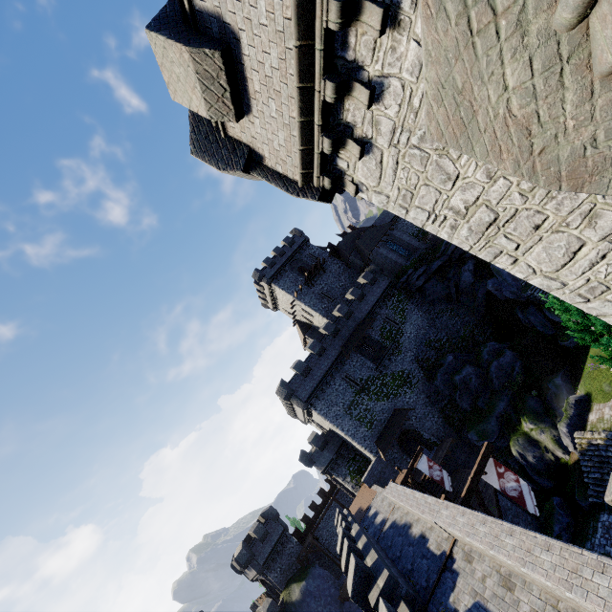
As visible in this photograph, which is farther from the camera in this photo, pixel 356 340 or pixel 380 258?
pixel 380 258

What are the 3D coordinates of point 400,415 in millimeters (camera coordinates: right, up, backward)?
(10302, -11976, -33469)

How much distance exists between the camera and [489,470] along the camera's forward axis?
46.9 feet

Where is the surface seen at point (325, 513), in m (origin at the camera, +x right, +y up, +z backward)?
(2.72, -28.73, -42.47)

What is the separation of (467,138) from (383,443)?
1351 inches

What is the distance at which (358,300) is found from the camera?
129 feet

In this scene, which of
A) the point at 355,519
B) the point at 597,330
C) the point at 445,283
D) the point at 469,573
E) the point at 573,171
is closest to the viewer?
the point at 573,171

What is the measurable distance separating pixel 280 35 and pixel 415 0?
82.7 inches

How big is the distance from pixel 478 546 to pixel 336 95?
13077 mm

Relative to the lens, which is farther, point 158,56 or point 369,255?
point 369,255

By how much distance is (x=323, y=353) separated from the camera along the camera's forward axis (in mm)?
36719

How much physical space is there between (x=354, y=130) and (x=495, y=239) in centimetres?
335

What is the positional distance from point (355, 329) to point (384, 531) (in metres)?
21.2

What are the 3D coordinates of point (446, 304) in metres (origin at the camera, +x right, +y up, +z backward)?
(17.88, 0.18, -39.06)

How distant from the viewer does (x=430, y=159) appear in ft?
17.4

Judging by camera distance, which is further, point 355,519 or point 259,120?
point 355,519

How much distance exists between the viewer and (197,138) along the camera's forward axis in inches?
316

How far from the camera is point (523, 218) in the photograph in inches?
200

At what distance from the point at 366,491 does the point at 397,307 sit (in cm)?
2131

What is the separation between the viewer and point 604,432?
18922 millimetres

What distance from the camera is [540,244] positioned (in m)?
5.23

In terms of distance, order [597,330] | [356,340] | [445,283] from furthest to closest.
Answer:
1. [445,283]
2. [356,340]
3. [597,330]

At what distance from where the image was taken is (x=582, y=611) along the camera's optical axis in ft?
21.9
